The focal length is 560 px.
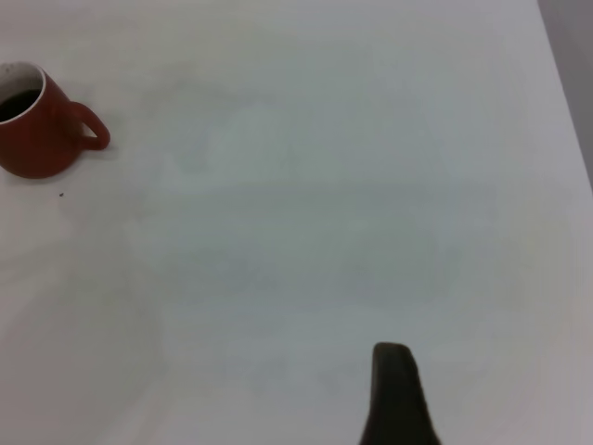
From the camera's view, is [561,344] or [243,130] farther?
[243,130]

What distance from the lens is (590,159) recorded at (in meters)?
0.741

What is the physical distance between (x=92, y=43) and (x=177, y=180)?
22.6 centimetres

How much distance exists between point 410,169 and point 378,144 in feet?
0.144

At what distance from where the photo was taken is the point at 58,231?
0.543 m

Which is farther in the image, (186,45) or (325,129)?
(186,45)

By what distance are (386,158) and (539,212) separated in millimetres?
153

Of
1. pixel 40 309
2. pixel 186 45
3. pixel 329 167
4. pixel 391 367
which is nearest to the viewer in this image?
pixel 391 367

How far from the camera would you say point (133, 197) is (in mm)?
559

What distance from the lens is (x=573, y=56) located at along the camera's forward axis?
31.70 inches

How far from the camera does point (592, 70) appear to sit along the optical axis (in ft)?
2.664

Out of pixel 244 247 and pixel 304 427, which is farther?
pixel 244 247

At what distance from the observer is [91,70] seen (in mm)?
642

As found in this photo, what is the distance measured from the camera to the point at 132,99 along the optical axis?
0.620 m

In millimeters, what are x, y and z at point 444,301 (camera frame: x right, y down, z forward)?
(129, 70, 498)

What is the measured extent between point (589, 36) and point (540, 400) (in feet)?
1.870

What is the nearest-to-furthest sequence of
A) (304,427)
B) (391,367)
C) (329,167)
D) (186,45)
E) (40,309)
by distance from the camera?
(391,367) → (304,427) → (40,309) → (329,167) → (186,45)

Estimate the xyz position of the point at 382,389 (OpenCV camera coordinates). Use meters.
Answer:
(0.016, 0.031, 0.103)

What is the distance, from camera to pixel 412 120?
59.5cm

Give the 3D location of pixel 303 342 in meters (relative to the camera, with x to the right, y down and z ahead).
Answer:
(0.006, 0.103, 0.483)

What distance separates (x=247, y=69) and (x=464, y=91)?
239 millimetres

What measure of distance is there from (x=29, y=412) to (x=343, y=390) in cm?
25.7

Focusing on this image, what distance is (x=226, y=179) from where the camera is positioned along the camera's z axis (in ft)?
1.859
